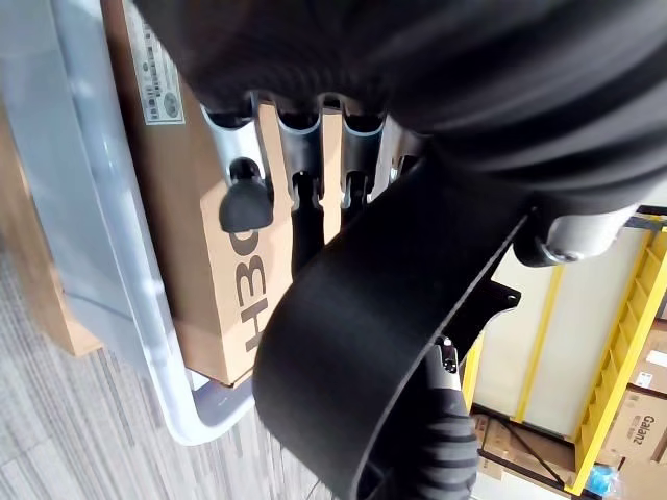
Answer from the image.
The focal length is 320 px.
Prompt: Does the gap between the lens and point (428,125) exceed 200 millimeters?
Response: no

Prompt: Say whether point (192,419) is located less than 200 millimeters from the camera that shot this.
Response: no

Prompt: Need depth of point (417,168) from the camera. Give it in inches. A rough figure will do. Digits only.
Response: 4

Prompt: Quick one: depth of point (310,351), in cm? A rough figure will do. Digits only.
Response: 10

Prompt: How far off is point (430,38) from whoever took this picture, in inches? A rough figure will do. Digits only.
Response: 2

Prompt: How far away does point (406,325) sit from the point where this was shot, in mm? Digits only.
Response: 90

